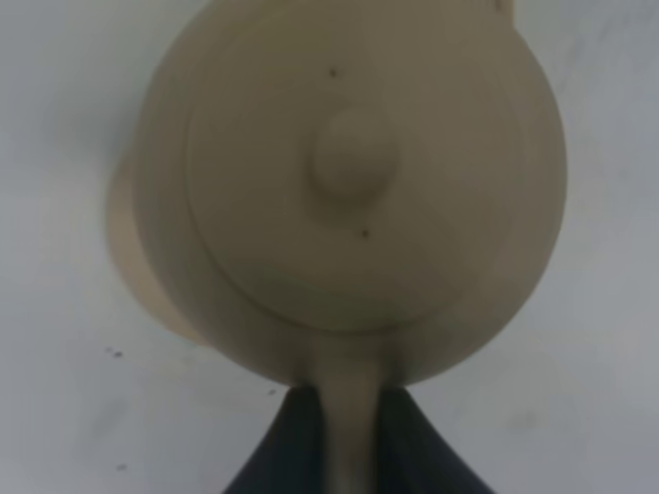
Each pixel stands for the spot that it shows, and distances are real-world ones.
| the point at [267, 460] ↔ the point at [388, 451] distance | 20 millimetres |
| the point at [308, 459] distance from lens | 92 millimetres |
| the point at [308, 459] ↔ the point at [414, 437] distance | 17 millimetres |
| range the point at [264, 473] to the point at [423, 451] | 24 millimetres |
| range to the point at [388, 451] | 99 millimetres |
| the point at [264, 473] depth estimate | 88 millimetres |
